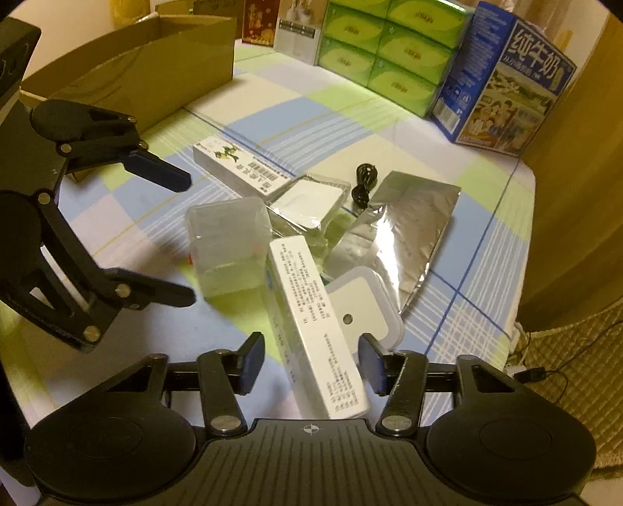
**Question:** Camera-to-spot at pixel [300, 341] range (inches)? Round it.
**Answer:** 6

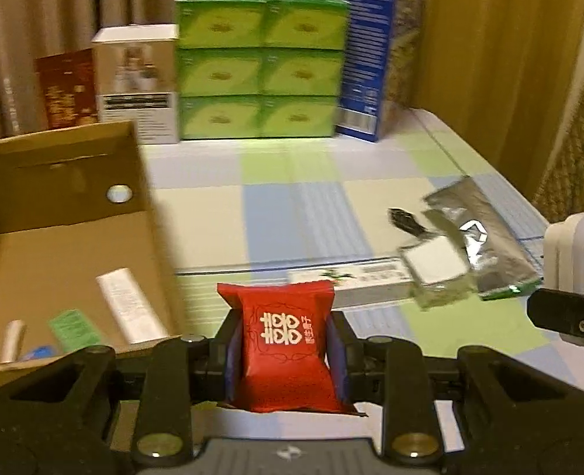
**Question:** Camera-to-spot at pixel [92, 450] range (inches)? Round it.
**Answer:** 2

